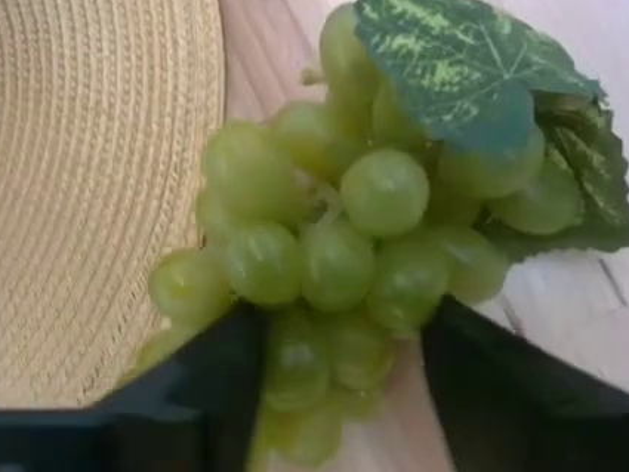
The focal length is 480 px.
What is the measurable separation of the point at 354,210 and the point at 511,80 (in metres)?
0.036

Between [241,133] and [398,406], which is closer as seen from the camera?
[241,133]

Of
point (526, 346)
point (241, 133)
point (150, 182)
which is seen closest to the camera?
point (526, 346)

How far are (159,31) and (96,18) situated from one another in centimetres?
2.4

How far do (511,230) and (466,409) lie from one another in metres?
0.045

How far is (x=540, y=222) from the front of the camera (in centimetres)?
10.2

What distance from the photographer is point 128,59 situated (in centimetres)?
15.1

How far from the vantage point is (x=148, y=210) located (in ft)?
0.476

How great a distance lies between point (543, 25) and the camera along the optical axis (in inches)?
5.13

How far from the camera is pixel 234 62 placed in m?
0.145

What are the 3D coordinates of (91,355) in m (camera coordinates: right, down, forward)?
(-0.069, 0.037, 0.145)

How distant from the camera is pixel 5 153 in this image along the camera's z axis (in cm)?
15.6

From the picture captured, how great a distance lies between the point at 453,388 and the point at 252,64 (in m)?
0.107

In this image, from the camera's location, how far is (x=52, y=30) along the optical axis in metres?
0.157

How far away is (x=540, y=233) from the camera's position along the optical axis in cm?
10.5

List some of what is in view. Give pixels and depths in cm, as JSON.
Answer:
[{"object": "grapes", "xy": [364, 244], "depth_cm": 9.7}]

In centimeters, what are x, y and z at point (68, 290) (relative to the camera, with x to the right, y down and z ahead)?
(-7.7, 1.7, 14.8)

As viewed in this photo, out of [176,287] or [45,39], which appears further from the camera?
[45,39]
